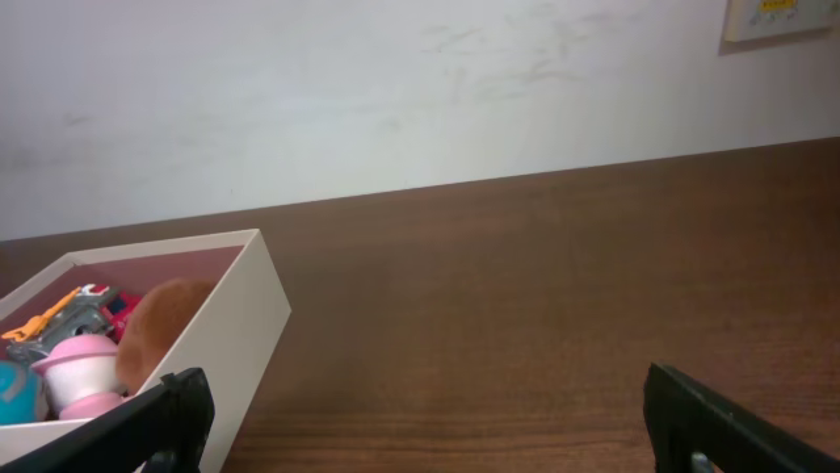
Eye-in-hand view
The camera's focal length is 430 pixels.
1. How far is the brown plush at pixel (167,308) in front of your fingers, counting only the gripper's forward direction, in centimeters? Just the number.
18.2
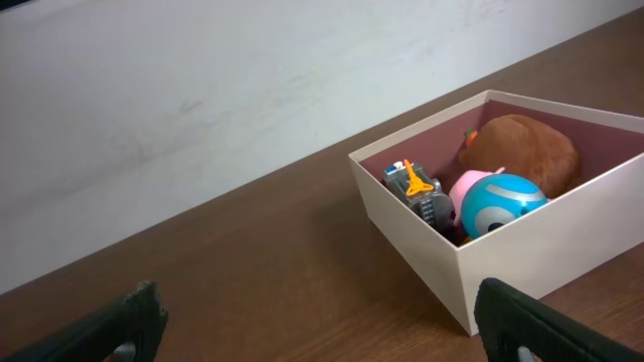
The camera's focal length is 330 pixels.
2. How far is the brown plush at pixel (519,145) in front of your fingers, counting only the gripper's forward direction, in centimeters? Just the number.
21.6
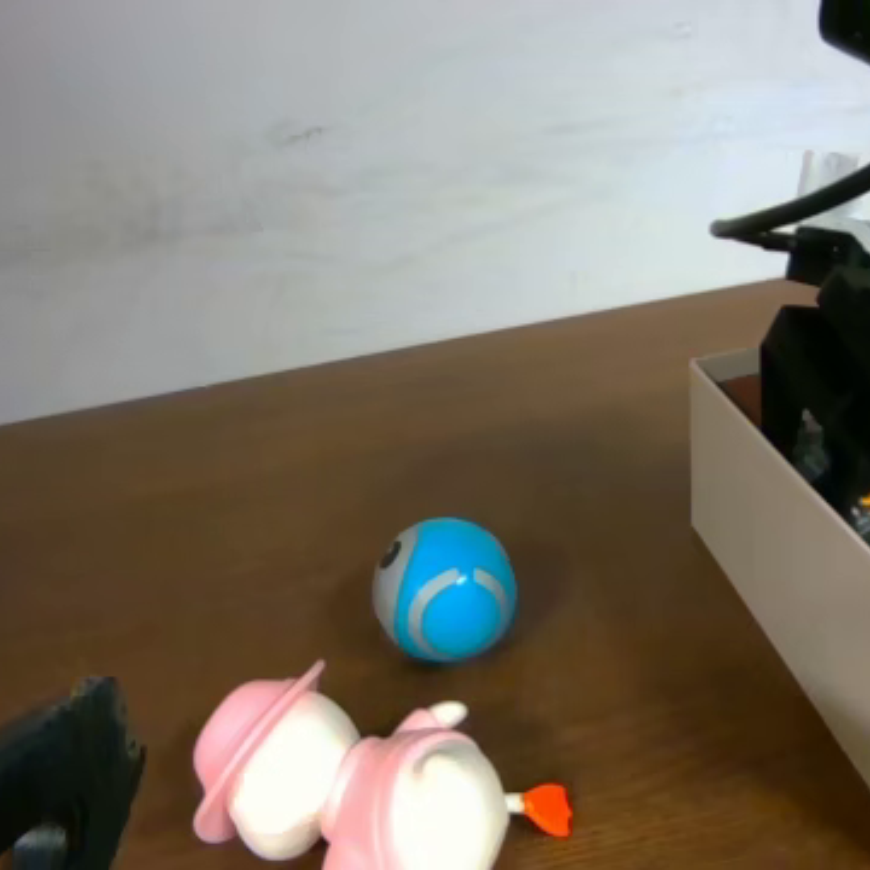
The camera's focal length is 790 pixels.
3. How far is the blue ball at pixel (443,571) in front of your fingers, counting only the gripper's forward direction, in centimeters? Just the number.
18.0
